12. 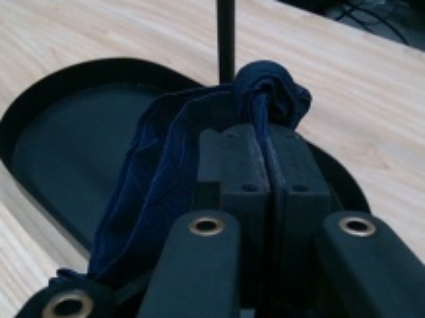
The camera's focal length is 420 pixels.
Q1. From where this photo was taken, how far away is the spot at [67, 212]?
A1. Maybe 30 centimetres.

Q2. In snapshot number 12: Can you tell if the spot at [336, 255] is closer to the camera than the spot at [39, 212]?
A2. yep

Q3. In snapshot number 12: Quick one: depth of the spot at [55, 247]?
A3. Looks like 28 centimetres.

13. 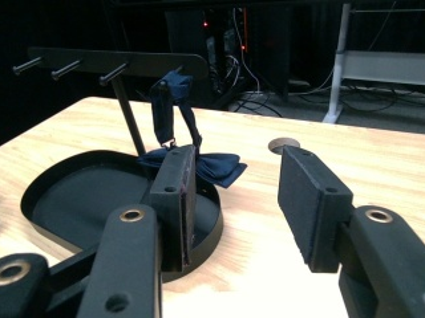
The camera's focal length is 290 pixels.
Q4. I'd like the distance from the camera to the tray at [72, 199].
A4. 42 centimetres, roughly.

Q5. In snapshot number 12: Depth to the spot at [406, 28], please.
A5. Estimated at 160 centimetres.

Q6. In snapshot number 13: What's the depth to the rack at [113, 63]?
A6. Approximately 31 centimetres.

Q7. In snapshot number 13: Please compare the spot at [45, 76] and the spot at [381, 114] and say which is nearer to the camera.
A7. The spot at [45, 76], by the look of it.

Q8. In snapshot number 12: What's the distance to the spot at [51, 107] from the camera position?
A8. I'd estimate 38 centimetres.

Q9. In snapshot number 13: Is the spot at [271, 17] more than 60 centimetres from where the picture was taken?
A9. yep

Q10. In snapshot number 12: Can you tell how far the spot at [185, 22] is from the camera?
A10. 48 centimetres.

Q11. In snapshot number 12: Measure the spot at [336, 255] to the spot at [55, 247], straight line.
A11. roughly 25 centimetres

